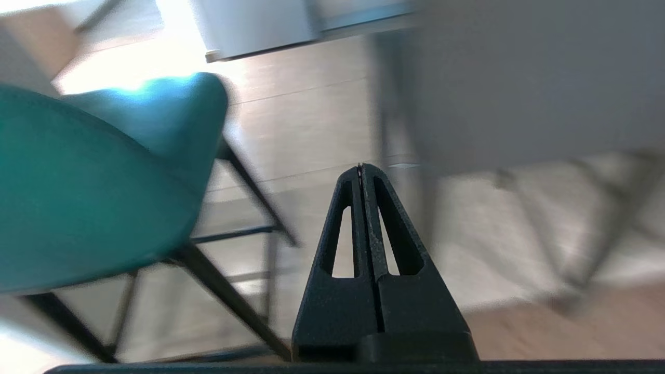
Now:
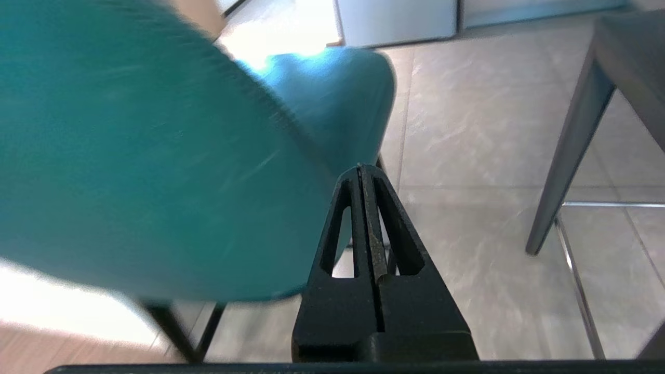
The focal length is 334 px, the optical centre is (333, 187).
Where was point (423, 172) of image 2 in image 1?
[298, 162]
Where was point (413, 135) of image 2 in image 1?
[287, 132]
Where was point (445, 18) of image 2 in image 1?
[300, 24]
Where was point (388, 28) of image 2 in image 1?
[254, 36]
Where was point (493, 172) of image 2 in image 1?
[353, 152]
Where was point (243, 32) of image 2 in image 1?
[104, 47]
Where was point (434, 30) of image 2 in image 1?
[295, 35]
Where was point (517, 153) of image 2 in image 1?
[369, 134]
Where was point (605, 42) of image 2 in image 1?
[371, 53]
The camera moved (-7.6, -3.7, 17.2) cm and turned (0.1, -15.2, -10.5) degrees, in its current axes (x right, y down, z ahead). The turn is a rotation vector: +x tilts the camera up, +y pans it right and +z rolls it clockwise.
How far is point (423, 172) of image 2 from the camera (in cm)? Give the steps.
Match in image 1: (298, 162)
Lens distortion: small
With the camera's turn undone = (298, 162) rotated by (-0.1, 15.2, 10.5) degrees = (392, 165)
Parallax in x = 392 - 423 = -31 px
Pixels from centre = 392 - 333 = 59 px
Depth = (focal length × move right - pixels from centre × move ahead) / parallax = (334 × (-7.6) - 59 × 17.2) / (-31) = (-2538.4 - 1014.8) / (-31) = -3553.2 / (-31) = 114.6 cm
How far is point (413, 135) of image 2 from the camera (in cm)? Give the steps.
Match in image 1: (287, 132)
Lens distortion: small
With the camera's turn undone = (287, 132) rotated by (-0.1, 15.2, 10.5) degrees = (386, 133)
Parallax in x = 386 - 413 = -27 px
Pixels from centre = 386 - 333 = 53 px
Depth = (focal length × move right - pixels from centre × move ahead) / parallax = (334 × (-7.6) - 53 × 17.2) / (-27) = (-2538.4 - 911.6) / (-27) = -3450 / (-27) = 127.8 cm
